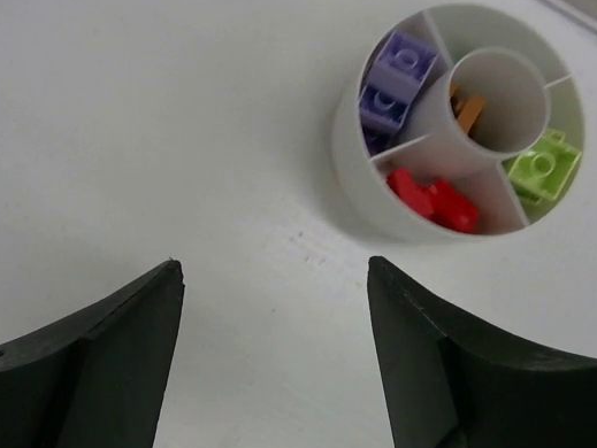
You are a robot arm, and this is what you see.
What is the direct line distance between pixel (306, 52) and pixel (102, 375) in mm?
=> 322
In this picture, how far from the camera is pixel (137, 146) in mm?
=> 331
Give the depth of pixel (102, 375) relative to the camera. I need it in mm.
=> 86
Give the depth of pixel (185, 30) relative to the camera. I need it in mm.
=> 346
distance from camera to pixel (306, 52) in mm?
=> 359
Say how far pixel (6, 211) is from pixel (559, 229). I need it in mm.
=> 426
what is distance of pixel (6, 211) to the camera
I need it in mm.
=> 312
What's the camera's distance to pixel (390, 61) in mm?
=> 273
